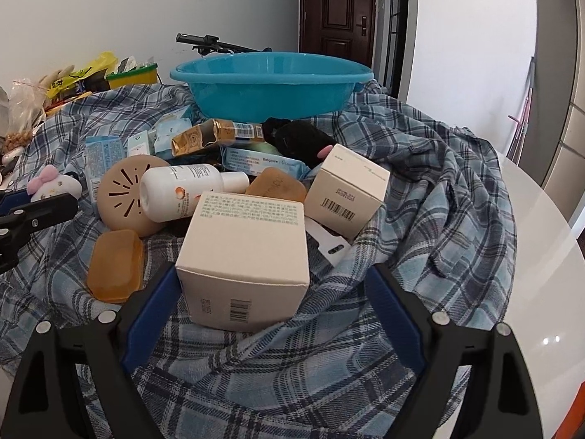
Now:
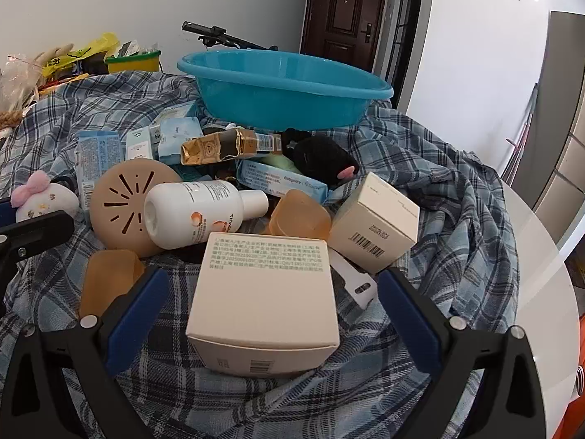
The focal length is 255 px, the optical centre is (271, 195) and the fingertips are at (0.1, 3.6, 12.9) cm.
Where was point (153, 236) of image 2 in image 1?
[146, 211]
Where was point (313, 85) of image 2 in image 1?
[294, 77]
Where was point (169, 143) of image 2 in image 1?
[163, 141]
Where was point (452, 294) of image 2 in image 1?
[426, 250]
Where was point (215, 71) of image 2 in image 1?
[205, 76]
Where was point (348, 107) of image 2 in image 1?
[329, 94]
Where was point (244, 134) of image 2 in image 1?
[220, 123]
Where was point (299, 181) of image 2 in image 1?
[276, 161]
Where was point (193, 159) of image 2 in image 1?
[182, 150]
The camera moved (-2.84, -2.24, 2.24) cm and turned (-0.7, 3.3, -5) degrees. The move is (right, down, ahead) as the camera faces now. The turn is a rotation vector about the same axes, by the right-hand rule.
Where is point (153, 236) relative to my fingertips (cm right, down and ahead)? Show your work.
Same point in image 1: (146, 211)
Lens distortion: small
With the camera's turn undone = (146, 211) rotated by (0.7, -3.3, 5) degrees = (126, 196)
Shift in y = 196 - 236 = -40 px
Pixels from centre = 196 - 195 = 1 px
Depth = (focal length * move down - pixels from centre * move ahead) / shift = (255 * (-2.24) - 1 * 2.24) / (-40) = (-571.2 - 2.24) / (-40) = -573.44 / (-40) = 14.3 cm
Right of the camera: about -7.2 cm
Down from the camera: about 2.5 cm
From the fingertips = (right, down, depth) - fingertips = (-7.2, 2.5, 14.3) - (0.1, 3.6, 12.9) = (-7.3, -1.1, 1.4) cm
Between the fingers? no
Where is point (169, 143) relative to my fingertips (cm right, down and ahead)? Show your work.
Same point in image 1: (163, 141)
Lens distortion: too large to triangulate
Depth: about 21.5 cm
Right of the camera: about -9.3 cm
Down from the camera: about -4.7 cm
From the fingertips = (right, down, depth) - fingertips = (-9.3, -4.7, 21.5) - (0.1, 3.6, 12.9) = (-9.4, -8.3, 8.6) cm
Between the fingers? no
